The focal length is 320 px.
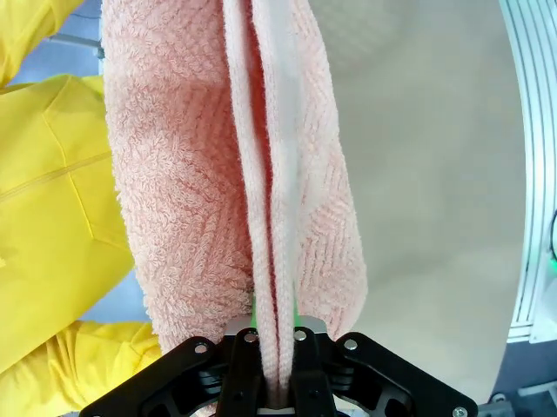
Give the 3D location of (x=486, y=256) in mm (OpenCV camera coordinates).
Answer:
(354, 74, 450)

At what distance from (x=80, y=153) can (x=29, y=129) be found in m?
0.088

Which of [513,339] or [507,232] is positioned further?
[513,339]

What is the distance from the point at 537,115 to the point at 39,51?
2686 millimetres

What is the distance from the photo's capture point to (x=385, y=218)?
49.3cm

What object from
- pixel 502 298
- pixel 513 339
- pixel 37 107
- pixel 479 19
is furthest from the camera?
pixel 513 339

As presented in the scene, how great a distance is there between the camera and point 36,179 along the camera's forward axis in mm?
313

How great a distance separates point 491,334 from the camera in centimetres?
47.0

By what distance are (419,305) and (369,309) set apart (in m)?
0.092

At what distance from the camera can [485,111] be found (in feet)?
1.324

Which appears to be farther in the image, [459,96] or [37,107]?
[459,96]

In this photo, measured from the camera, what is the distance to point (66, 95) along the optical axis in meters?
0.351

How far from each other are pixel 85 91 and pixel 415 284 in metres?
0.612

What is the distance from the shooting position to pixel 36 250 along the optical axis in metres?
0.320

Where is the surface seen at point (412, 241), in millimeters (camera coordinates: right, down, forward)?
(223, 47, 487)

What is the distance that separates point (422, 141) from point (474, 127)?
0.092 metres

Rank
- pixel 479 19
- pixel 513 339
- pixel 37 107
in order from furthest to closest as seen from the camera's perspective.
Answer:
1. pixel 513 339
2. pixel 479 19
3. pixel 37 107

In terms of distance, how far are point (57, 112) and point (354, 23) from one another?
1.522 feet

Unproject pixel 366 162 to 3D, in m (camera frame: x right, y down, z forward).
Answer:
(0.141, -0.081, 0.483)

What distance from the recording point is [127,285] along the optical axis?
191.4cm

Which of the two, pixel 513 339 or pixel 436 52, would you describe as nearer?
pixel 436 52

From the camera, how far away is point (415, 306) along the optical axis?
1.665 feet

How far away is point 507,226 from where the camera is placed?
42.7 cm
